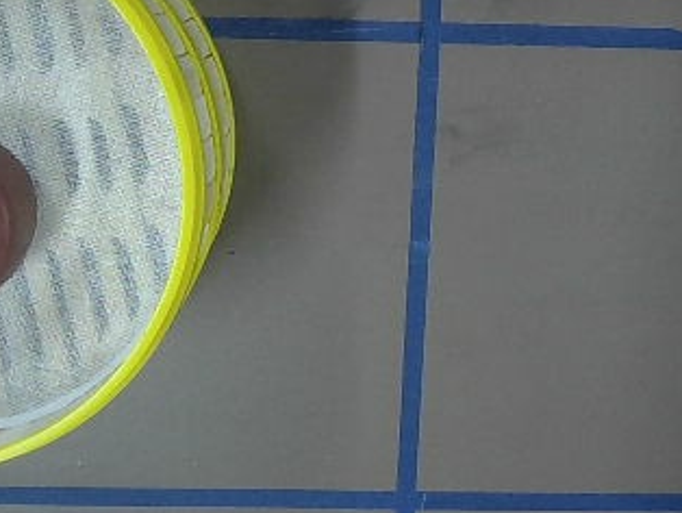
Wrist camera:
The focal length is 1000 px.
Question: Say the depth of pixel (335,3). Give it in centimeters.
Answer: 46.1 centimeters

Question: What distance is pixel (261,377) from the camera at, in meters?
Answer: 0.510 meters

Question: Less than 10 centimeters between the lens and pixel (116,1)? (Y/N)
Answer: N

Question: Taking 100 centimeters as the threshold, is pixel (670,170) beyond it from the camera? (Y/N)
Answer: N

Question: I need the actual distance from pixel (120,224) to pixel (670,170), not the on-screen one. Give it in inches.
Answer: 10.4 inches

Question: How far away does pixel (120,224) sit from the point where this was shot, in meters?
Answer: 0.400 meters

